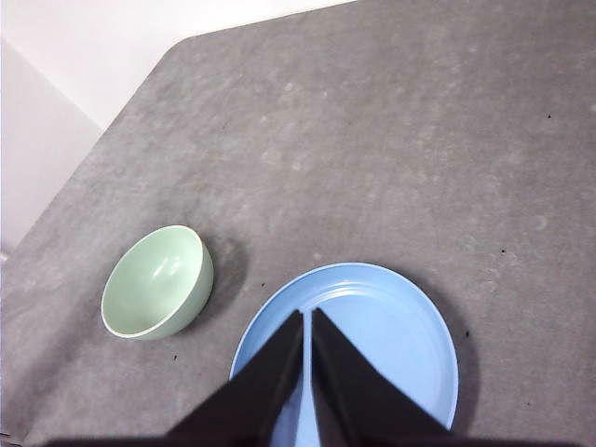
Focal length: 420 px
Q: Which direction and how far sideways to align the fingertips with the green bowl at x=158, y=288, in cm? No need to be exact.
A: Left 18 centimetres
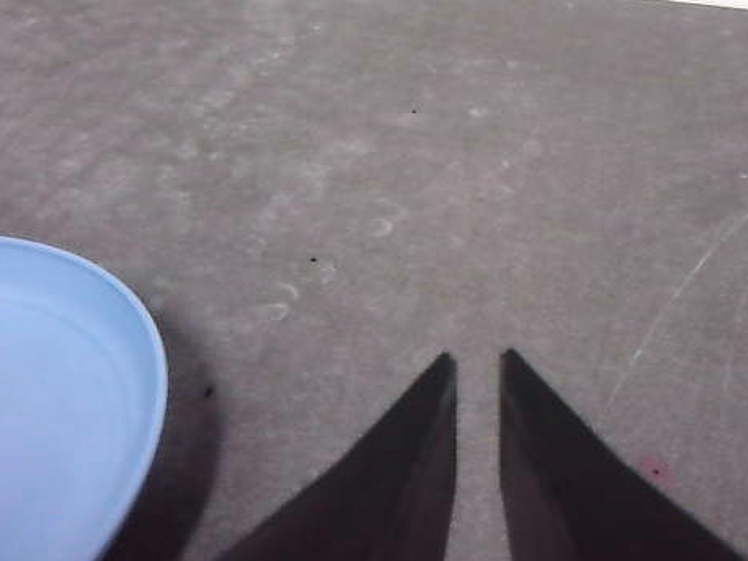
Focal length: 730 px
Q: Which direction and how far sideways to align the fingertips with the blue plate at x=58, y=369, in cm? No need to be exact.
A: Left 15 centimetres
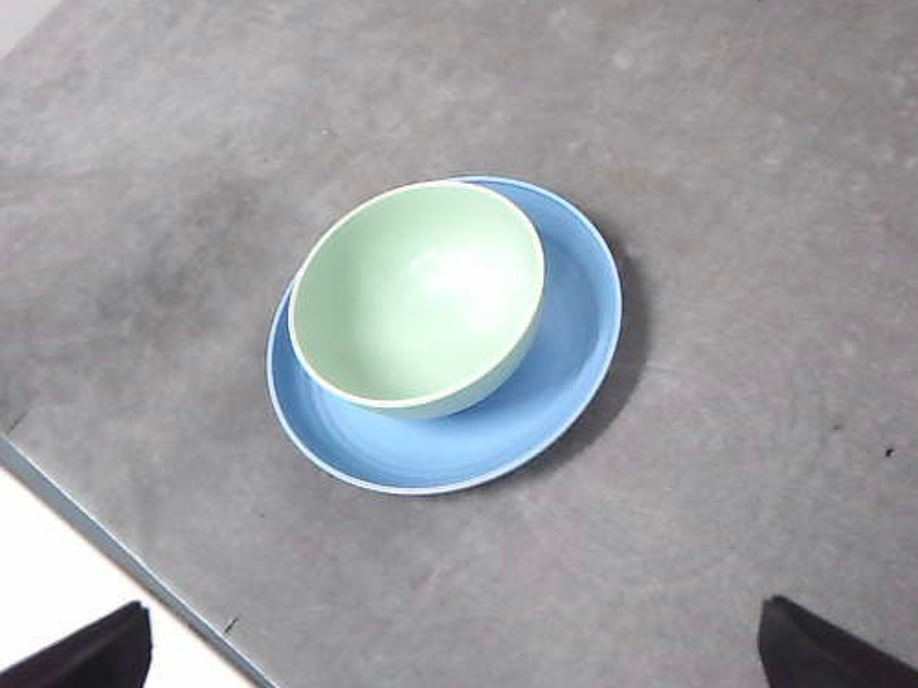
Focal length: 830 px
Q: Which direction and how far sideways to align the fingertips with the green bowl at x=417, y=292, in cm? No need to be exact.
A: Left 2 centimetres
